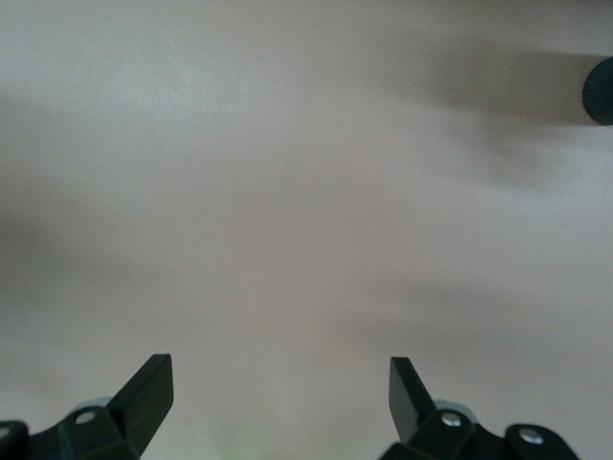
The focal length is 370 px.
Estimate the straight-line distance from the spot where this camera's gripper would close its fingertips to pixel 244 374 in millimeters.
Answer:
507

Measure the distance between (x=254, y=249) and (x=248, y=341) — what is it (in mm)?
158

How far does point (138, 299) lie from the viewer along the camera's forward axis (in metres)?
0.609

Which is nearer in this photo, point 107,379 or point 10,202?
point 10,202

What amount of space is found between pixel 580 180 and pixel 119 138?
706 mm

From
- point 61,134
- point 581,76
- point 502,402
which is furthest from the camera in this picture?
point 502,402

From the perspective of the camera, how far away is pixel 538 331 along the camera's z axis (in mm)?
599

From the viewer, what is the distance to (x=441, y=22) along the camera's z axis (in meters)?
0.524

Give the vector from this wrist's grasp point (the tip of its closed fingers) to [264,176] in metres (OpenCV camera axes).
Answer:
(-0.057, -0.143, 0.405)

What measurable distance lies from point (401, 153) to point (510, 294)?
287 mm

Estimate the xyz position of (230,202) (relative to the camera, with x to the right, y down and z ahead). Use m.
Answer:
(-0.122, -0.045, 0.577)

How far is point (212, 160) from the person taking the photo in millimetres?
566

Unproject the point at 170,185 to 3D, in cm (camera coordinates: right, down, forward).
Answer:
(-21.4, -7.2, 57.5)

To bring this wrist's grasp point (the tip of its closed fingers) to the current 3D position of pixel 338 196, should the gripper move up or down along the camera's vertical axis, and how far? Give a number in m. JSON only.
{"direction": "up", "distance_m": 0.113}

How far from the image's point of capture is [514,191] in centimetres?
56.2

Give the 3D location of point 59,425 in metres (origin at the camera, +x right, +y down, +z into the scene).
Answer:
(-0.075, 0.058, 0.110)

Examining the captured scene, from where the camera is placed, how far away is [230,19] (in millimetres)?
531

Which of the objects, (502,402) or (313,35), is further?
(502,402)

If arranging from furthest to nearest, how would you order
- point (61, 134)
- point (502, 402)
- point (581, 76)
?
point (502, 402) → point (61, 134) → point (581, 76)

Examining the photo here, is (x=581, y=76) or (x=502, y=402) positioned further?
(x=502, y=402)

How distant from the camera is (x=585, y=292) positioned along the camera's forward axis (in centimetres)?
58.5

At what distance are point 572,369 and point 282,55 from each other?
683mm

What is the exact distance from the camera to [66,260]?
600 mm

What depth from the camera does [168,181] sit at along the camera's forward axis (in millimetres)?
574

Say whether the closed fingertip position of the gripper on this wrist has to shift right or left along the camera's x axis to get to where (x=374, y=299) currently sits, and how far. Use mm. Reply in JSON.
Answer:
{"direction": "right", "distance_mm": 117}

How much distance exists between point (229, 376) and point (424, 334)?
335mm

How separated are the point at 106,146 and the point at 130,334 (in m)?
0.310
